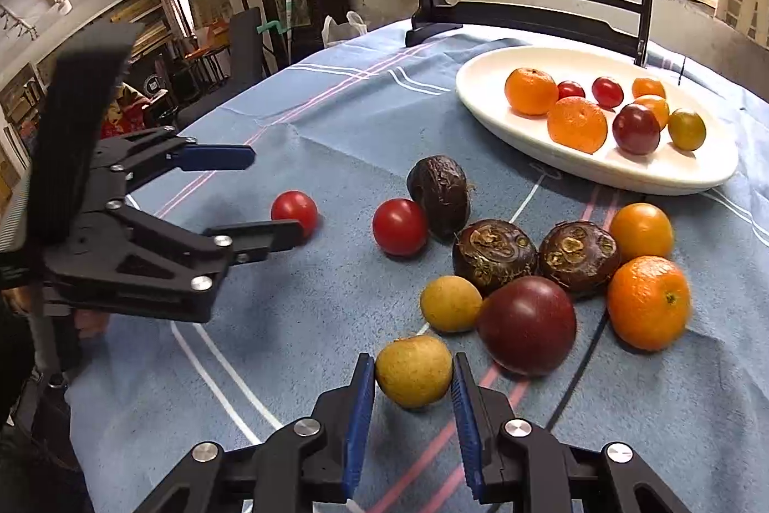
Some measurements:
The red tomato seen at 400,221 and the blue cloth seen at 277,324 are 83 mm apart.
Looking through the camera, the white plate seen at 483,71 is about 278 mm away.
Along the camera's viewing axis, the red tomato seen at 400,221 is 170 mm out.
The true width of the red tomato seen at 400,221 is 28 mm.
